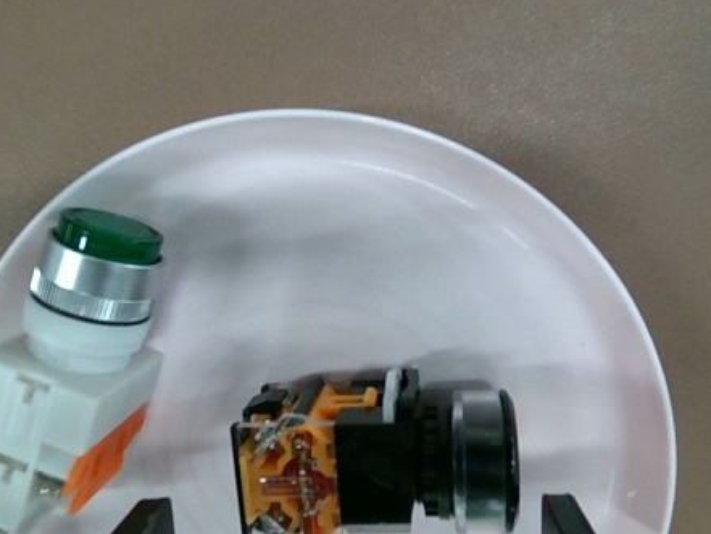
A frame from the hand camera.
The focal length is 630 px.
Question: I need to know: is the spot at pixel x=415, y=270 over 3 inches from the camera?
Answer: Yes

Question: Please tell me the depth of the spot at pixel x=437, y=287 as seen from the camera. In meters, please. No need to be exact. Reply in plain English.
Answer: The estimated depth of the spot at pixel x=437, y=287 from the camera is 0.16 meters.

